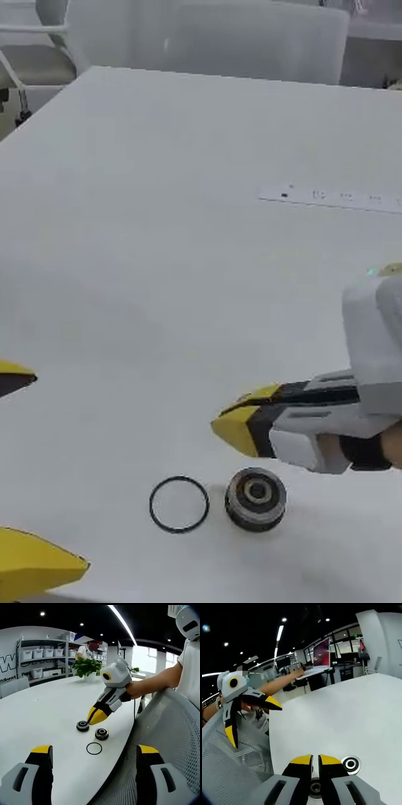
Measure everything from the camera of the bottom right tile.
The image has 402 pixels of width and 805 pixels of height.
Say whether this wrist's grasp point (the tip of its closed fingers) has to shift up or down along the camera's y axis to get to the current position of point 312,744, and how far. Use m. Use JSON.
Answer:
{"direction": "down", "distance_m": 0.029}

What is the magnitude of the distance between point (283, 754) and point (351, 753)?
0.551 ft

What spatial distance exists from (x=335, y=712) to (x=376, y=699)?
0.203m

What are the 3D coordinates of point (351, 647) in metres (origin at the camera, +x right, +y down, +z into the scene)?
(1.589, -2.048, 2.190)

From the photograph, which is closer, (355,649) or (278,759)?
(278,759)

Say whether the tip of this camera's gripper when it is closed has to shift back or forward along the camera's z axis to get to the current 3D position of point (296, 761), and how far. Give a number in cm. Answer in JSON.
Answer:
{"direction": "back", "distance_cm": 4.1}

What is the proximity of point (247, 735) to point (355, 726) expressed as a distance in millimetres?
314

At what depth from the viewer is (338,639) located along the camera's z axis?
2571 millimetres

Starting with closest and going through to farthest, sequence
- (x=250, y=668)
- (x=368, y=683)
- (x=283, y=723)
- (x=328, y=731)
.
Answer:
(x=328, y=731) → (x=283, y=723) → (x=368, y=683) → (x=250, y=668)

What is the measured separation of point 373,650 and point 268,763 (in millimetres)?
2400

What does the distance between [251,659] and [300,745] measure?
4704 mm

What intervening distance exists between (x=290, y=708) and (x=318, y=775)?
32.7 cm

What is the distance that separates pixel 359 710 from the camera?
25.7 cm

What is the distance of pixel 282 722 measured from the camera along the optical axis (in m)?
0.336

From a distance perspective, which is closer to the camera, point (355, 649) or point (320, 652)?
point (320, 652)

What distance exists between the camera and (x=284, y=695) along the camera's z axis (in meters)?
2.922

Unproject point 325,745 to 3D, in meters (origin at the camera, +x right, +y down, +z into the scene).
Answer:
(0.054, 0.096, 0.190)

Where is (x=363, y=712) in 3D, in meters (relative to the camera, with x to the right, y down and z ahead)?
(0.203, 0.020, 0.244)

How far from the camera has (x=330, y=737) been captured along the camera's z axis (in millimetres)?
205

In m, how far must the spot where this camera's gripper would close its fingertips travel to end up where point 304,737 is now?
0.119

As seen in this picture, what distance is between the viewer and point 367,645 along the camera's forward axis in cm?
131.6

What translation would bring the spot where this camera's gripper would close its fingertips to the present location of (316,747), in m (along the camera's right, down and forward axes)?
(0.010, 0.032, 0.072)

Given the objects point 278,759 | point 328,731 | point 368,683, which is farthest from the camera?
point 368,683

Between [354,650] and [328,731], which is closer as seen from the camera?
[328,731]

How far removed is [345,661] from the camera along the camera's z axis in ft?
6.436

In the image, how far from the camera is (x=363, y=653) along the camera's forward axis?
1500 mm

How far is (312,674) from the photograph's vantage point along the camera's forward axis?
554 mm
